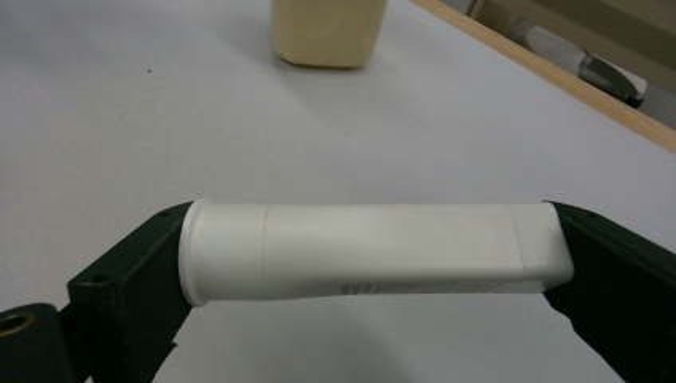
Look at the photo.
Q: What width must the gripper clear to close on the white tube at (263, 251) in centimetres?
A: 1.8 centimeters
Q: Give me the depth of the white tube at (263, 251).
(A) 6.9 centimeters
(B) 4.4 centimeters
(C) 10.8 centimeters
(D) 16.9 centimeters
A: A
Q: Looking at this picture, how long is the white tube at (263, 251)?
(A) 4.6 centimeters
(B) 2.7 centimeters
(C) 7.9 centimeters
(D) 13.6 centimeters
A: C
